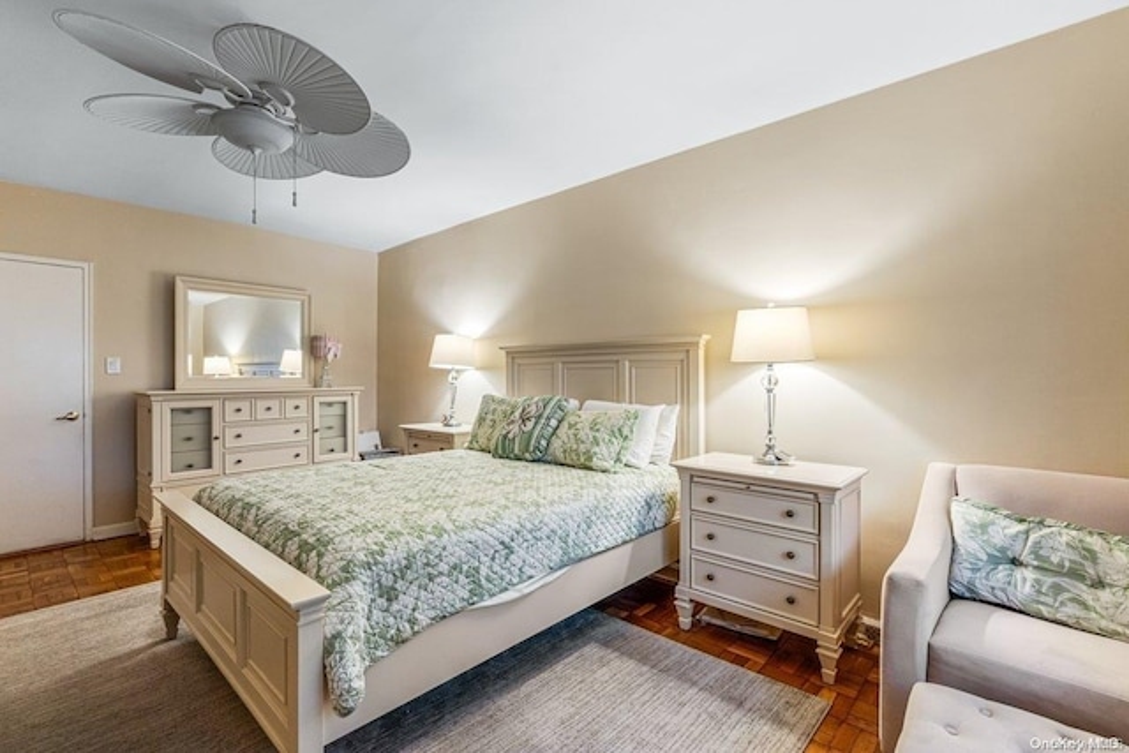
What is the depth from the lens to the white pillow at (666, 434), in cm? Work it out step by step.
Opposite edges: (672, 404), (659, 465)
Real span across the line of sight ≈ 35.9 cm
Span in the image = sqrt((672 - 659)^2 + (465 - 404)^2) = 62 px
Focal length ≈ 500 px
Distance = focal length * real span / span in the image = 500 * 35.9 / 62 = 289.5 cm
